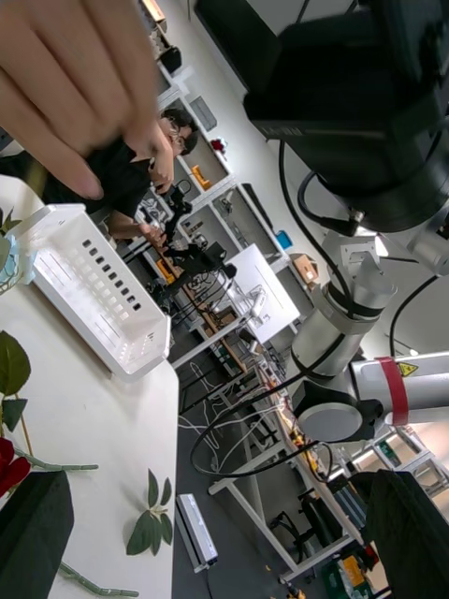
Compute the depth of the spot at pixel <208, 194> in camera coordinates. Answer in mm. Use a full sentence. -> The spot at pixel <208, 194> is at a depth of 5497 millimeters.
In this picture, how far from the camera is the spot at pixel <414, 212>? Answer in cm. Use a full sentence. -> The spot at pixel <414, 212> has a depth from the camera of 25.8 centimeters.
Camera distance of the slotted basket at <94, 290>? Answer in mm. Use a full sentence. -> The estimated depth of the slotted basket at <94, 290> from the camera is 918 millimeters.
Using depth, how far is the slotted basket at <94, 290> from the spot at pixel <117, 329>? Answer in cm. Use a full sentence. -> The estimated distance from the spot at pixel <117, 329> to the slotted basket at <94, 290> is 11.5 centimeters.
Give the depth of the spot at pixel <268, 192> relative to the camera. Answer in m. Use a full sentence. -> The camera is separated from the spot at pixel <268, 192> by 5.685 meters.
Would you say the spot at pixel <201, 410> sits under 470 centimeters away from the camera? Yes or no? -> Yes.
